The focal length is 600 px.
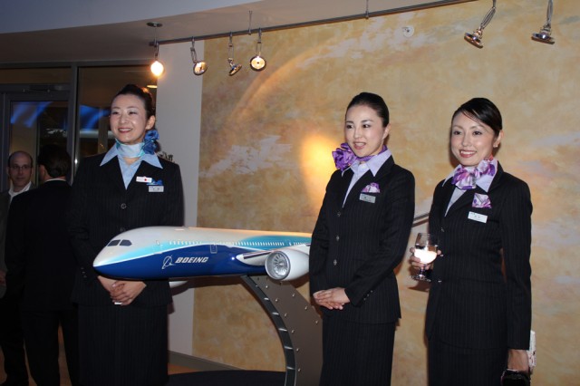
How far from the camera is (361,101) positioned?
8.73 feet

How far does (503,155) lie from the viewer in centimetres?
361

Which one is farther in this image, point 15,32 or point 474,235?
point 15,32

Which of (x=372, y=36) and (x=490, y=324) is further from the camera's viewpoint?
(x=372, y=36)

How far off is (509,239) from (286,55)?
2.78 m

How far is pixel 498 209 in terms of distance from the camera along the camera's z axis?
2.30 metres

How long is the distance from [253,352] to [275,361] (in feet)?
0.73

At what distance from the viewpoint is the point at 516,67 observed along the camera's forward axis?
11.7 ft

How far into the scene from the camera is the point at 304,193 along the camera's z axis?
14.7ft

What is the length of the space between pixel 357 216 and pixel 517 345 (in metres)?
0.80

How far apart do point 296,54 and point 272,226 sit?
4.38ft

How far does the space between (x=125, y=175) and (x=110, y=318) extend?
25.4 inches

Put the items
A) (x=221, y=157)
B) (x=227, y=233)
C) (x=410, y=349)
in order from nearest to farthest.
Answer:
(x=227, y=233)
(x=410, y=349)
(x=221, y=157)

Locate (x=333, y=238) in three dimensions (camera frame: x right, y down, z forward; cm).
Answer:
(19, 20, 264)

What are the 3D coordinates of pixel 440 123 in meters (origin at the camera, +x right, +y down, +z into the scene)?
(0.97, -0.45, 3.84)

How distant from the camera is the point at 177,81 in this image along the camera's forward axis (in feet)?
17.0

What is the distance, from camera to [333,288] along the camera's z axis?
2600 millimetres

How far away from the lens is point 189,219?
202 inches

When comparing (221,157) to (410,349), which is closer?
(410,349)

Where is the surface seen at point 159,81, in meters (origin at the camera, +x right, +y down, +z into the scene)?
(-1.16, -0.99, 5.28)

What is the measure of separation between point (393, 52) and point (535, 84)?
97 centimetres

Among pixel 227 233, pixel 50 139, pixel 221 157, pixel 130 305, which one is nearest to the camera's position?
pixel 130 305

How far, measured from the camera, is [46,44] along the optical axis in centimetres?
584
